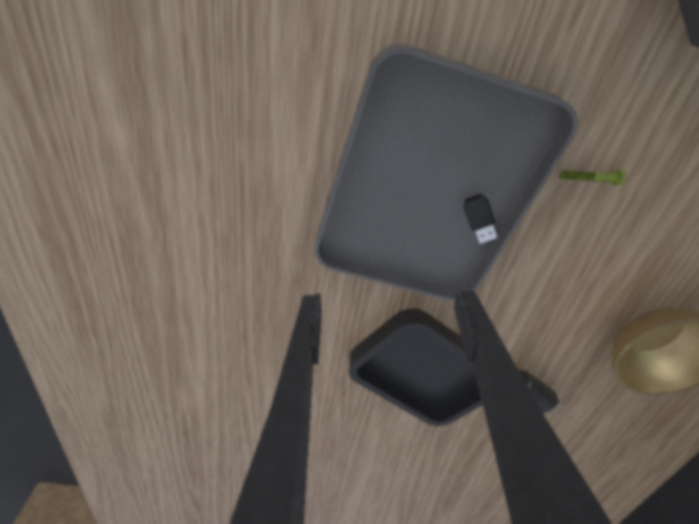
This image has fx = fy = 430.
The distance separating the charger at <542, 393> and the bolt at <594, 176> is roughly 197 millimetres.
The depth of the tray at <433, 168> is 274 millimetres.
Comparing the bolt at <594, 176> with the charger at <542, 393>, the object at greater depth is the charger.
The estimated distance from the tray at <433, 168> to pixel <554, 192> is 84 millimetres.
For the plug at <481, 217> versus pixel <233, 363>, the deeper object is pixel <233, 363>.
